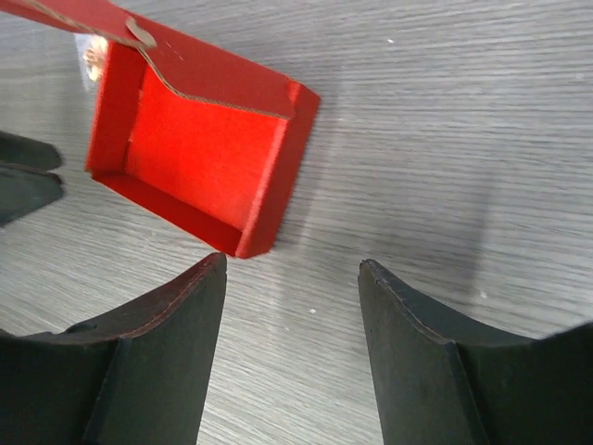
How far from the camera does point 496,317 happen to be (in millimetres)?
139

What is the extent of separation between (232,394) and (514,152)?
18.5 cm

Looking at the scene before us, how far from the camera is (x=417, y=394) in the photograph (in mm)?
77

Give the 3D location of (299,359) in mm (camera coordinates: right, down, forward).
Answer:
(1, 69, 182)

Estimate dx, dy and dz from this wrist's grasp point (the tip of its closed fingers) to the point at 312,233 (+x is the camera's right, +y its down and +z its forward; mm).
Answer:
(10, -13, 26)

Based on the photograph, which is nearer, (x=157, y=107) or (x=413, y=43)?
(x=413, y=43)

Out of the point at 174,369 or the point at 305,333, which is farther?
the point at 305,333

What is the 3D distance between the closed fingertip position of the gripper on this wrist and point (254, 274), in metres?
0.05

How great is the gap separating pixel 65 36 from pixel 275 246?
0.23 metres

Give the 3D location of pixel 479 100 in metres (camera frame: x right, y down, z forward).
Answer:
(0.070, -0.047, 0.138)

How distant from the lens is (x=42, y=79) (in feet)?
0.92

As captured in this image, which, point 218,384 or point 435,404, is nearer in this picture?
point 435,404

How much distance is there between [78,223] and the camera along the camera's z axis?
0.879ft

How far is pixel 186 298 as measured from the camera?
98 millimetres

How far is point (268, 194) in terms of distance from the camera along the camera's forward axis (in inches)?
6.30

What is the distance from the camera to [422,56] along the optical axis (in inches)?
5.78

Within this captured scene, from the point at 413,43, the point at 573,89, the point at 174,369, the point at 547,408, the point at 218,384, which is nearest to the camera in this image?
the point at 547,408

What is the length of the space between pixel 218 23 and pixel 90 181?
0.14 metres

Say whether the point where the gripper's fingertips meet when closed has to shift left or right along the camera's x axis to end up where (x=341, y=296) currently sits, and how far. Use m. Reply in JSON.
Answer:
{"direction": "right", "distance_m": 0.023}

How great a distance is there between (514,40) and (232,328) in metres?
0.18

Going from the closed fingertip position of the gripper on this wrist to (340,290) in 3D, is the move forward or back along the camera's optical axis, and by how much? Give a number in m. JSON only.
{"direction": "forward", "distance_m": 0.020}

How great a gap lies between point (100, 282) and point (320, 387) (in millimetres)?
177

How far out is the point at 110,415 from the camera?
0.207 feet

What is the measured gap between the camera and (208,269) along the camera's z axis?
126mm

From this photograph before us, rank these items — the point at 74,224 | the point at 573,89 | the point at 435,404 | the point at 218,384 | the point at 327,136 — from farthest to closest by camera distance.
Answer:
the point at 74,224 → the point at 218,384 → the point at 327,136 → the point at 573,89 → the point at 435,404

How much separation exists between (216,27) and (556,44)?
159 mm

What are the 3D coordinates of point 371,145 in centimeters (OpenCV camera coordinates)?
(3.2, -3.4, 15.9)
